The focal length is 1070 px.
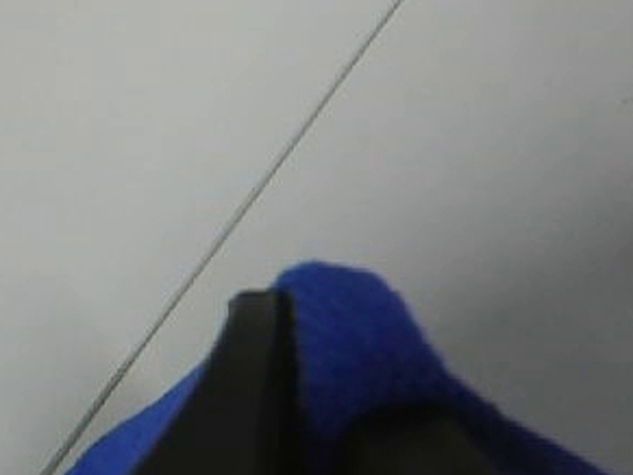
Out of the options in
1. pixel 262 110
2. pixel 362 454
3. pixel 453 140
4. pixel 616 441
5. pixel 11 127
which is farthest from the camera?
pixel 11 127

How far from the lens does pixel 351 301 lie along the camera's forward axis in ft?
0.371

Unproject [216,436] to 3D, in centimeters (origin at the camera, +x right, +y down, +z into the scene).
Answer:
(-0.8, 1.6, 8.9)

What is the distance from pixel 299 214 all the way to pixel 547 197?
13.5 cm

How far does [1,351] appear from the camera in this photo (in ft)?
2.186

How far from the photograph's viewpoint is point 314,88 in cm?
55.6

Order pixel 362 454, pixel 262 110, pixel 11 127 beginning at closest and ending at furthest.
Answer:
pixel 362 454
pixel 262 110
pixel 11 127

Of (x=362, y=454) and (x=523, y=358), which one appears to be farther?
(x=523, y=358)

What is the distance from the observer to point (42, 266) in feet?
2.150

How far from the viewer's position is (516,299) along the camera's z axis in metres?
0.485

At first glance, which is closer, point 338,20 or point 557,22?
point 557,22

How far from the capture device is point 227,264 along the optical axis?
0.580 m

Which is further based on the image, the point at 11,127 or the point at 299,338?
the point at 11,127

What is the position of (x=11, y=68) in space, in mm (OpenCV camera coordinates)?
(-199, -109, 691)

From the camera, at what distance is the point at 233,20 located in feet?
1.938

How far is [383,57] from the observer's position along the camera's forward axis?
0.535 metres

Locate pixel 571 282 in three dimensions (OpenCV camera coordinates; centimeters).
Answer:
(10.9, 1.8, 47.1)

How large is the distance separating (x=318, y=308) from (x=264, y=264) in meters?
0.456

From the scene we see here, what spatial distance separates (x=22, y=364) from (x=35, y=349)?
14 mm

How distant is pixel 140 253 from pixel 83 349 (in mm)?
66

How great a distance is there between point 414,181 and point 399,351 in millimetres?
420

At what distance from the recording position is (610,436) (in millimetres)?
456

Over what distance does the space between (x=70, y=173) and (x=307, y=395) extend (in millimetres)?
572
